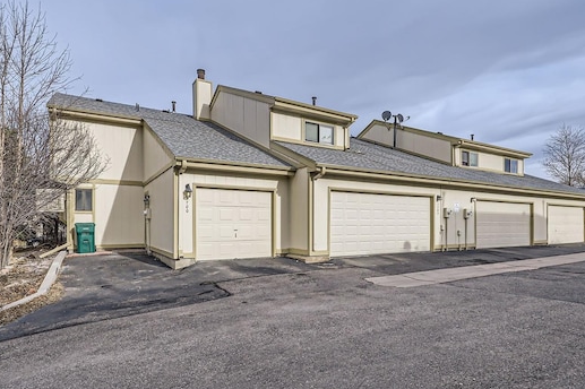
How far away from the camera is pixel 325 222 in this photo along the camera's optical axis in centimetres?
1072

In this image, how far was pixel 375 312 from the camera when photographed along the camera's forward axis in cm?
532

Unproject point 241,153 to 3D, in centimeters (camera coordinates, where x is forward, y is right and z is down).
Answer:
(1161, -174, -141)

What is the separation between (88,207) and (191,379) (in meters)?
12.7

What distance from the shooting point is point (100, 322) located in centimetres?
519

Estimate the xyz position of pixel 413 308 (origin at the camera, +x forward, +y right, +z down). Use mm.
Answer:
(5516, 2061, 1933)

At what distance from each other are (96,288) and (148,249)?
18.5ft

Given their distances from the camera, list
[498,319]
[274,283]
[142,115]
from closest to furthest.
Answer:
[498,319]
[274,283]
[142,115]

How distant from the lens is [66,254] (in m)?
12.2

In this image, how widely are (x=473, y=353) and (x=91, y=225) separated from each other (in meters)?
13.5

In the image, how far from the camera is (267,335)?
4398 mm

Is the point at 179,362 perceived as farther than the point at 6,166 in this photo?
No

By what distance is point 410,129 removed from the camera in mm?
20926

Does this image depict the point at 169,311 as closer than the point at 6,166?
Yes

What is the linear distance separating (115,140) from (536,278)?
1562 cm

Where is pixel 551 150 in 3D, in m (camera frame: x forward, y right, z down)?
(38.28, 30.34, -5.07)

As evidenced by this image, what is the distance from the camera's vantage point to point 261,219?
11017 millimetres

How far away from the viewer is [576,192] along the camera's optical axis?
60.1 ft

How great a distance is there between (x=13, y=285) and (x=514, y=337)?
383 inches

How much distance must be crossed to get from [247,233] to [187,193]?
2273 millimetres

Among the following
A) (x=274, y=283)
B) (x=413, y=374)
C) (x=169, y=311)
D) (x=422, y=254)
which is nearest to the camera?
(x=413, y=374)

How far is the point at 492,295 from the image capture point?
20.6 ft

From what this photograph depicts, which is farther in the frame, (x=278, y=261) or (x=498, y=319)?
(x=278, y=261)
